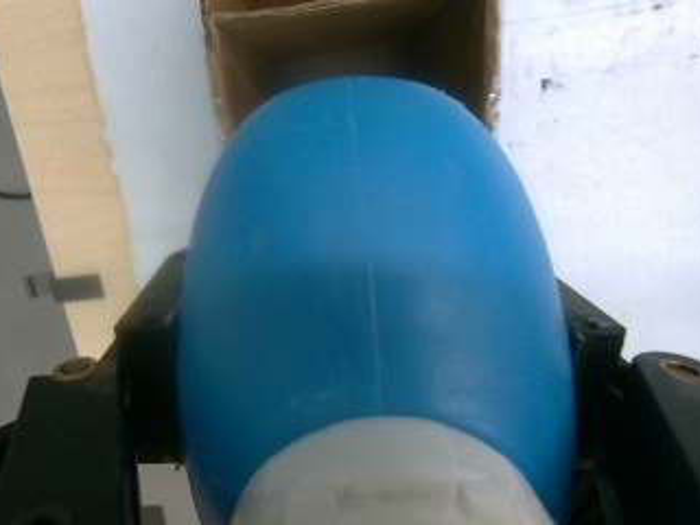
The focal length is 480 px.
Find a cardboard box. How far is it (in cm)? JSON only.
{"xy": [445, 47], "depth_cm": 21.6}
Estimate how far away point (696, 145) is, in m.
0.313
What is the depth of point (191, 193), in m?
0.357
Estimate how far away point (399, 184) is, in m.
0.073
